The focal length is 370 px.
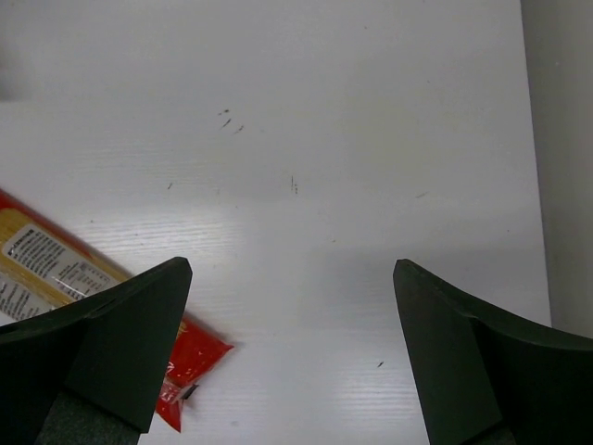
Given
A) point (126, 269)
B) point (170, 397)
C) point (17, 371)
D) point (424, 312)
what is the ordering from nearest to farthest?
point (17, 371) → point (424, 312) → point (170, 397) → point (126, 269)

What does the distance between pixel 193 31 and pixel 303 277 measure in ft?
0.866

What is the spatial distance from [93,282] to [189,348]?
101mm

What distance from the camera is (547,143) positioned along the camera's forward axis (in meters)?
0.352

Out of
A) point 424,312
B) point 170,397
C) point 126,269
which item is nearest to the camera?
point 424,312

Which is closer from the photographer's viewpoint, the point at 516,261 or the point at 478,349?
the point at 478,349

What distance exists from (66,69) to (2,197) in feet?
0.447

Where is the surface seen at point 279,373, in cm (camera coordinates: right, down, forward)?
(-2.3, 14.1, 33.4)

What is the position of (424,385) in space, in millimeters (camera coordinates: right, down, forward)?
(37, 51, 112)

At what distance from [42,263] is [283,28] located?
0.312 metres

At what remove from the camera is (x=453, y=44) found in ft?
1.170

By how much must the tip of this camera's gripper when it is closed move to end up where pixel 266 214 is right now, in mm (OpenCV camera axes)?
(-30, -24, 195)

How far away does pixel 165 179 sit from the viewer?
1.136 ft

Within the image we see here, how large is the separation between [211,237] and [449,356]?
0.280m

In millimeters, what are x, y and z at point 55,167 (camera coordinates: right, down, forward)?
(-240, -50, 346)

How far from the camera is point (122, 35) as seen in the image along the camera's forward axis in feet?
1.168

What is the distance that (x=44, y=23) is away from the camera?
35.6 cm

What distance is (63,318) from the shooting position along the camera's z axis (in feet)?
0.276

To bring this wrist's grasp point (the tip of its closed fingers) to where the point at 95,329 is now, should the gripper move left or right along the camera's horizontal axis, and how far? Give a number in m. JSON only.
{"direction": "left", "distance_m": 0.043}

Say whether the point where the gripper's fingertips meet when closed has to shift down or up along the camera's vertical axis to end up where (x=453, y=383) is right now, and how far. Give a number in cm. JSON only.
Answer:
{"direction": "down", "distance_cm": 2.2}

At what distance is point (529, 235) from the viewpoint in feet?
1.125

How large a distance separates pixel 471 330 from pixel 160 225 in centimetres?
31.6

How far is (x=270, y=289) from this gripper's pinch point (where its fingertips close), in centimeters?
19.8

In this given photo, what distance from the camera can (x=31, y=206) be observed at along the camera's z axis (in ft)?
1.122

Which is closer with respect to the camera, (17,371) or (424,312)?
(17,371)

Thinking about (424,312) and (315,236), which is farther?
(315,236)

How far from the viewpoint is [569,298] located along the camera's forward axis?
1.135 ft
